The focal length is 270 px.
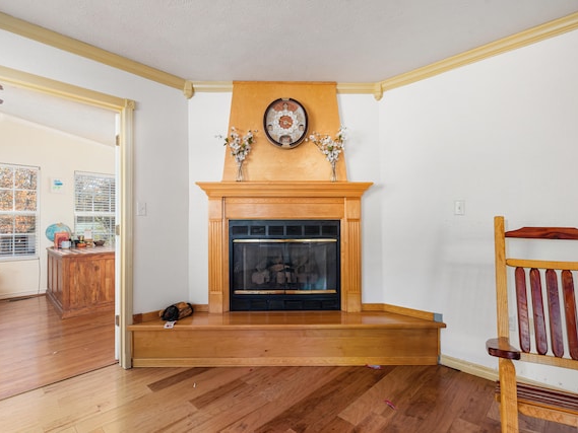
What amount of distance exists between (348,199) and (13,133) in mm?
5135

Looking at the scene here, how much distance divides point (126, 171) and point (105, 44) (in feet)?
3.10

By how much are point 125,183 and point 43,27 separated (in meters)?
1.14

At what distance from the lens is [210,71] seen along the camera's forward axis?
7.80ft

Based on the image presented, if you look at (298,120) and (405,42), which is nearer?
(405,42)

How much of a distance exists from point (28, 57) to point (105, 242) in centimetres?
357

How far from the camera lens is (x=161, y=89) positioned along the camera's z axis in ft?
7.92

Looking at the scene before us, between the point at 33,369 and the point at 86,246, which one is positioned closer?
the point at 33,369

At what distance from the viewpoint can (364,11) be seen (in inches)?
67.0

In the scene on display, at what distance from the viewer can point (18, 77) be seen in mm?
1799

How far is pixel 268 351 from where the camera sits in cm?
217

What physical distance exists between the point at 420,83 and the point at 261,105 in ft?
4.70

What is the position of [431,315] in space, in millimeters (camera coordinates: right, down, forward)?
(1202, 842, 2275)

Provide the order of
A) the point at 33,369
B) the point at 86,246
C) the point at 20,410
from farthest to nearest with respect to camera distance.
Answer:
the point at 86,246
the point at 33,369
the point at 20,410

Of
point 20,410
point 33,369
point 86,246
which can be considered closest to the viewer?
point 20,410

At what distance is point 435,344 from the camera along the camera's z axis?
2204mm

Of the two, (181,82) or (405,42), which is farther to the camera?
(181,82)

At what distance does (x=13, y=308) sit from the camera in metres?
3.61

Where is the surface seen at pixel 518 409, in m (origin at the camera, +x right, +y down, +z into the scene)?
(0.96, 0.81, 1.13)

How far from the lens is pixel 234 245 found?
2544mm

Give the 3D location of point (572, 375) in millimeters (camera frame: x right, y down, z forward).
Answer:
(1815, 1022, 1722)

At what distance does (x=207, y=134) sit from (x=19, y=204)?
12.9 ft

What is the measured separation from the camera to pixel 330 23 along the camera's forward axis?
71.1 inches
